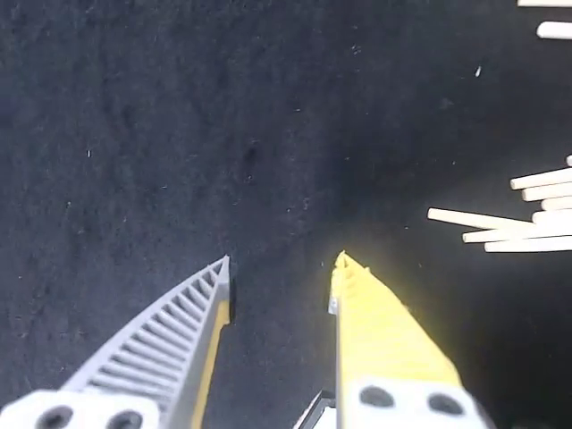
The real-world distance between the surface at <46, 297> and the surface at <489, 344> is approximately 21.2 centimeters.
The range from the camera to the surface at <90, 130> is 19.3 centimeters.
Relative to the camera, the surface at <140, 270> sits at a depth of 19.8 centimeters.
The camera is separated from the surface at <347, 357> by 8.9 centimeters.
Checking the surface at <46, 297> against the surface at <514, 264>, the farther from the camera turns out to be the surface at <46, 297>.
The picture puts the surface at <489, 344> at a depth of 17.8 centimeters.
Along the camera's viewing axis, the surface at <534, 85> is 16.3 centimeters out.
